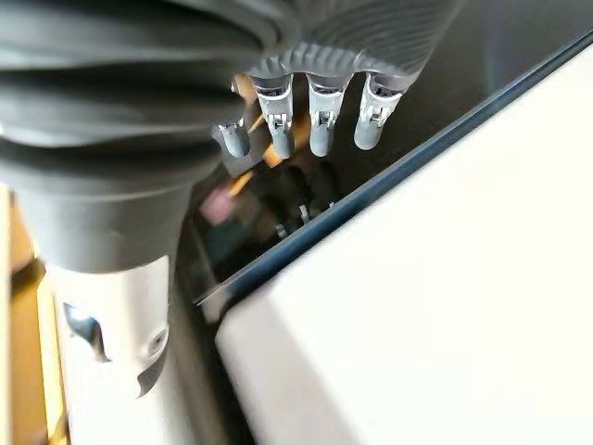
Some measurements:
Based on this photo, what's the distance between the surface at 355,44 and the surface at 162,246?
approx 6.6 cm

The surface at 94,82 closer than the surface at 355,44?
yes

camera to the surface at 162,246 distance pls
I'd estimate 6.6 cm.

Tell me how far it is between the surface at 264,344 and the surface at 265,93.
The distance is about 12.0 cm.

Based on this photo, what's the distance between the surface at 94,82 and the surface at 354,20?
Around 5.2 cm, point to point.

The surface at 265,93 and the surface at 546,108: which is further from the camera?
The surface at 546,108 is the farther one.

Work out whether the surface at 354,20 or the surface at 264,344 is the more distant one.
That would be the surface at 264,344.

